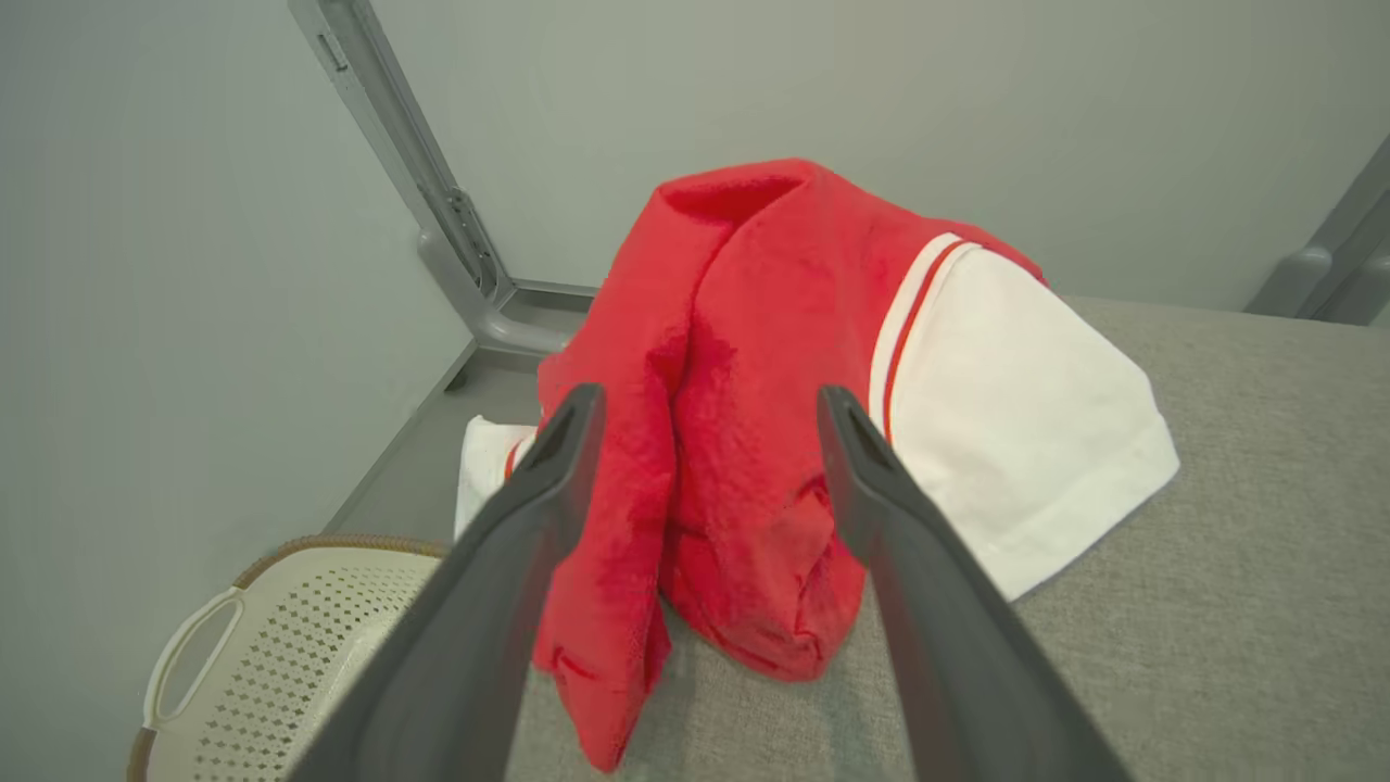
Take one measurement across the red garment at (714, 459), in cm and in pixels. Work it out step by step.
Real size ≈ 22.8 cm
Edge pixels: (575, 724), (858, 190)
Apparent size = √((858 - 575)² + (724 - 190)²) = 604 px
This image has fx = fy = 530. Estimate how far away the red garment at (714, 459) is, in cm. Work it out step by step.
Distance from the camera = focal length · real size / apparent size = 530 · 22.8 / 604 = 20.0 cm
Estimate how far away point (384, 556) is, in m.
0.51
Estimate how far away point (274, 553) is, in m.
0.52
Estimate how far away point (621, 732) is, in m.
0.15
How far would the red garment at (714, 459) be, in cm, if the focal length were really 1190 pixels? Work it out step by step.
Distance from the camera = focal length · real size / apparent size = 1190 · 22.8 / 604 = 44.9 cm
